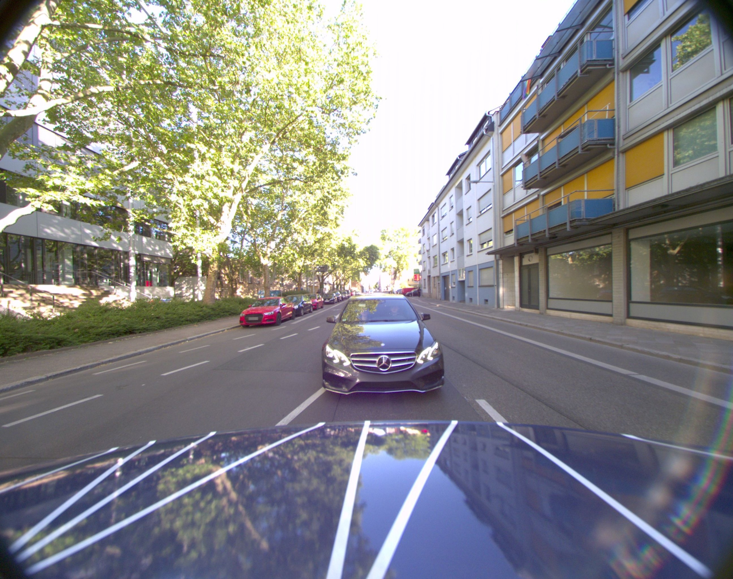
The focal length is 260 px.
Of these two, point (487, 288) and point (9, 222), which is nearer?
point (9, 222)

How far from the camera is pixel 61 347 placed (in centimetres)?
727

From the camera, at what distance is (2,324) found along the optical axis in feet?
20.9

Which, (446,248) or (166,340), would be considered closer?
(166,340)

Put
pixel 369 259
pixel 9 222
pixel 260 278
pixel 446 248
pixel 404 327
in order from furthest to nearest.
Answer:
pixel 260 278
pixel 369 259
pixel 446 248
pixel 9 222
pixel 404 327

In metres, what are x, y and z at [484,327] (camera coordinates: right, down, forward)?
(5.05, 1.52, 11.18)

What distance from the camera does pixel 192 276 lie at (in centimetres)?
3689

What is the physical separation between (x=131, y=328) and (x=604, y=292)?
20658 mm

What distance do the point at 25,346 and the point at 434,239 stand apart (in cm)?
3513

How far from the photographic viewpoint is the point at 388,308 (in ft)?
17.4

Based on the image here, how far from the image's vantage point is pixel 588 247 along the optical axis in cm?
1041

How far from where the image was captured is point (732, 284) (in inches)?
569

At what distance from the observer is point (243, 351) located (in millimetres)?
7705

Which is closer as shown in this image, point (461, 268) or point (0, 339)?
point (0, 339)

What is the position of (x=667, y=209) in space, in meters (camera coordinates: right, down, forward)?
(8.03, -2.21, 6.90)

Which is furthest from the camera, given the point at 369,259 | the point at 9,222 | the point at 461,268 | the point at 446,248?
the point at 369,259

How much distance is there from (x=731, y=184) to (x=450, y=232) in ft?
75.4

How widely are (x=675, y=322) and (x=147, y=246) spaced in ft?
115

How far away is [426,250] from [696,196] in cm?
3504

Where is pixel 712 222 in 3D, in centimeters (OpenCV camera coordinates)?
(882, -180, 660)

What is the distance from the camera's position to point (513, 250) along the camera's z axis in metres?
14.1

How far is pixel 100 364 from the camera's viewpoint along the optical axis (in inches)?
258

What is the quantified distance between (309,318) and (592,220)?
47.7 feet
